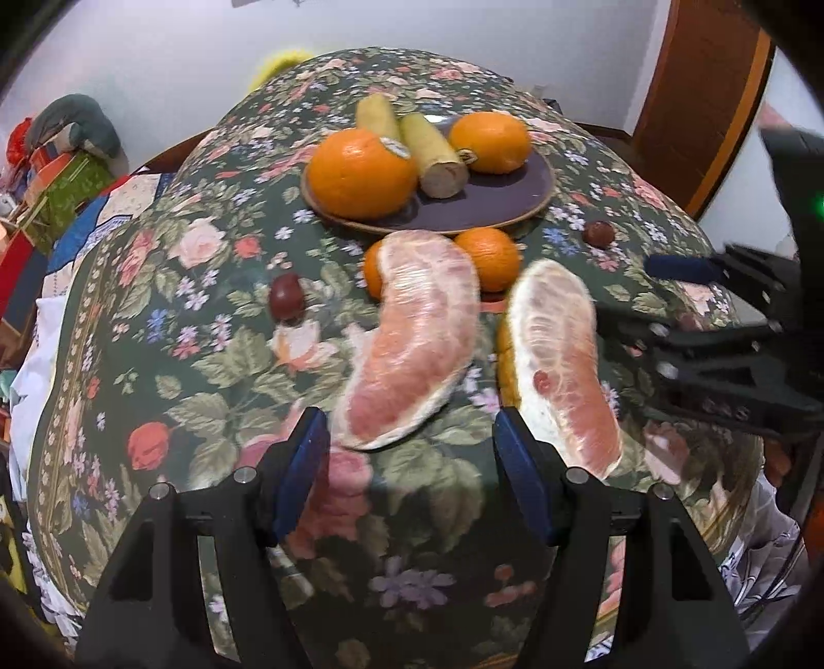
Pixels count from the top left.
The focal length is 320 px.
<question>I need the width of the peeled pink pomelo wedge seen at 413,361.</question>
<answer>About 1.6 in.</answer>
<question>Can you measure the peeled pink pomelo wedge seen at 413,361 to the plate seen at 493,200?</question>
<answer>About 5.7 in.</answer>
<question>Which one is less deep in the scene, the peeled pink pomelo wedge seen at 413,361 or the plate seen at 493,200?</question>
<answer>The peeled pink pomelo wedge.</answer>
